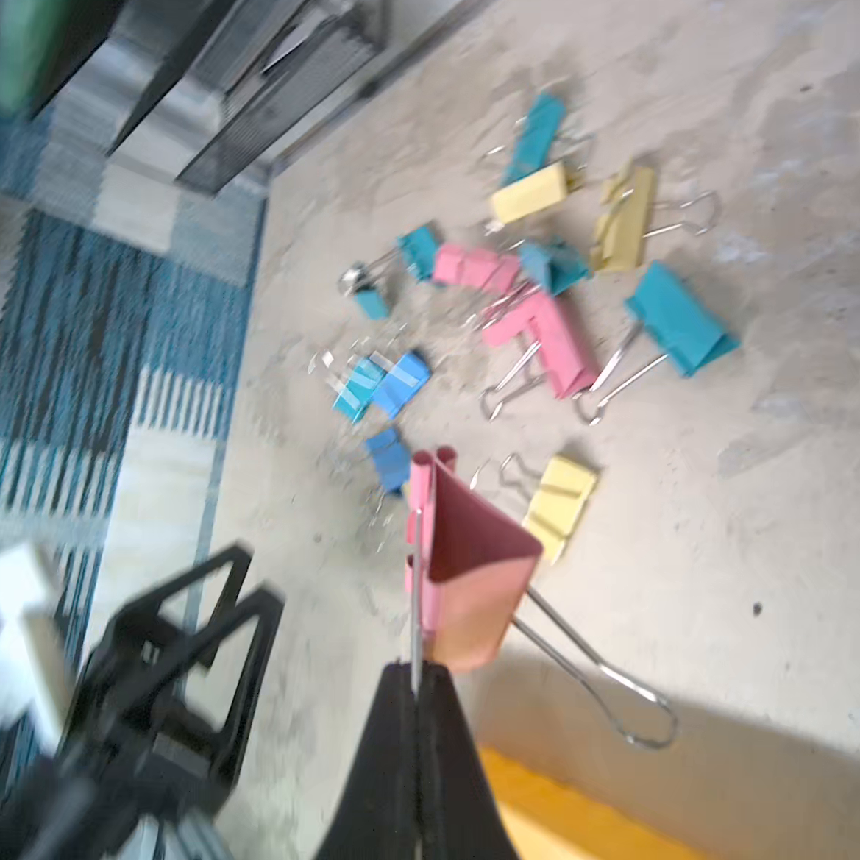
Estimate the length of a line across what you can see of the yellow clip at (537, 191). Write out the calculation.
Real span ≈ 4.9 cm
Edges: (493, 213), (566, 178)
Span in pixels = √((566 − 493)² + (213 − 178)²) = 81 px
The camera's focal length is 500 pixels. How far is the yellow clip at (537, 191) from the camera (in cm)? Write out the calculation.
Depth = focal length × real span ÷ span in pixels = 500 × 4.9 ÷ 81 = 30.2 cm
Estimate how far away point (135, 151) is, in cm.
61.9
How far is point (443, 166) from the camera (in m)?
0.41
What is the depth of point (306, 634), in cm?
44.1
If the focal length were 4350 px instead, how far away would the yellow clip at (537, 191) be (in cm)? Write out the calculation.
Depth = focal length × real span ÷ span in pixels = 4350 × 4.9 ÷ 81 = 263.1 cm
